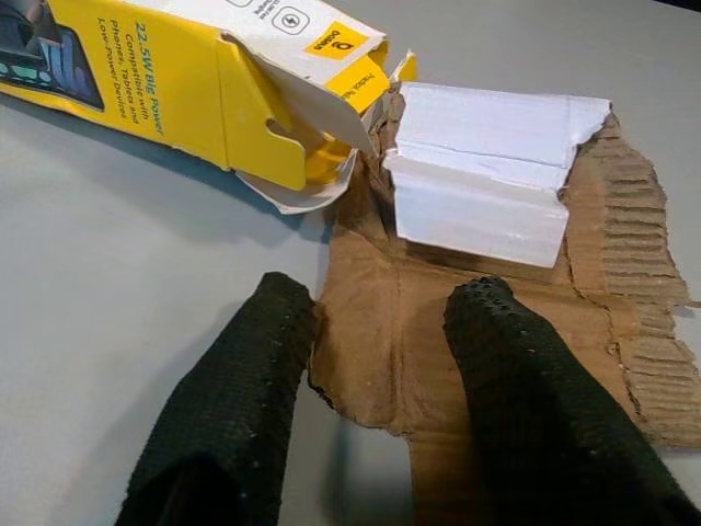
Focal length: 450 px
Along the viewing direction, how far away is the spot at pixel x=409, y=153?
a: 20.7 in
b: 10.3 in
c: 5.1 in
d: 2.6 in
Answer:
c
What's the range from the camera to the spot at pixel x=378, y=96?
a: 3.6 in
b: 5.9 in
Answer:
b
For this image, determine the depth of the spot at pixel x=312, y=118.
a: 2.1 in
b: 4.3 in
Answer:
b
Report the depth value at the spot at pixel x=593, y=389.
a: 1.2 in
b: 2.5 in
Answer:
b
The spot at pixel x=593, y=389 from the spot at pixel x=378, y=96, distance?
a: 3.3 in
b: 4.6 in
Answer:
b
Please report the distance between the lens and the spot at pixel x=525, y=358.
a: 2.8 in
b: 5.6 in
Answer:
a
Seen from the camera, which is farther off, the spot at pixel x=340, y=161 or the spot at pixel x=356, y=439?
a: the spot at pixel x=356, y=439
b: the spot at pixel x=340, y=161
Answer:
b
